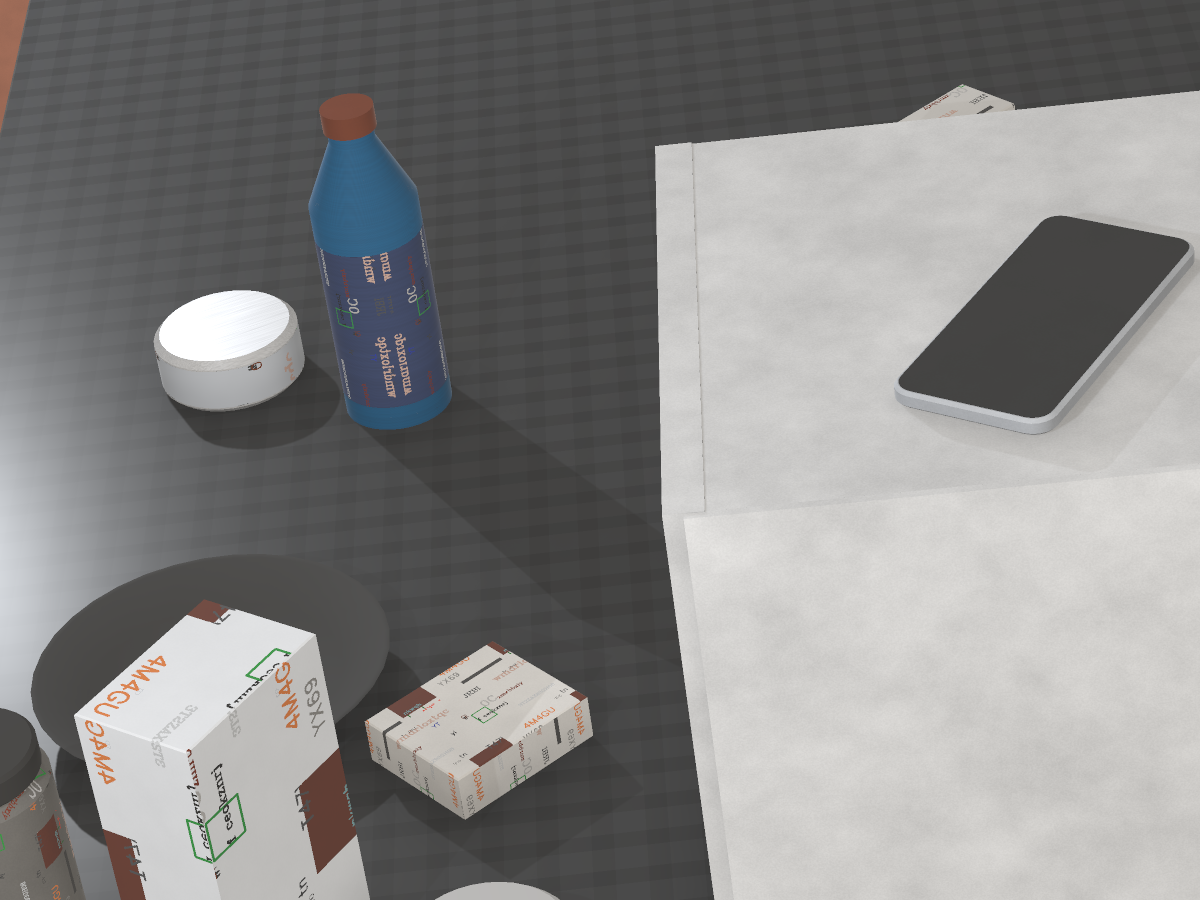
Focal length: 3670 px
Q: How far back from the lens is the bottle @ column 376, row 274? Answer in a sentence.
A: The camera's distance to the bottle @ column 376, row 274 comes out to 2.04 meters.
Q: what depth is the phone @ column 1045, row 324 at
Answer in a sentence.
A: In camera coordinates, the phone @ column 1045, row 324 has a depth of 1.54 meters.
Q: Measure how much further back the can @ column 229, row 350 is relative to the box @ column 479, row 729. Answer in a sentence.
A: The can @ column 229, row 350 sits deeper in the scene than the box @ column 479, row 729, by 0.31 meters.
